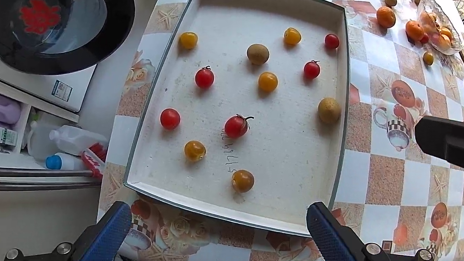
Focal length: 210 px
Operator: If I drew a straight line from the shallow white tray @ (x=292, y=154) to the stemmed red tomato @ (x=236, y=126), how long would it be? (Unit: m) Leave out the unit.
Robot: 0.068
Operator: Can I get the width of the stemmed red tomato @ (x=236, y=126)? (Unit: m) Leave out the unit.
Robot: 0.022
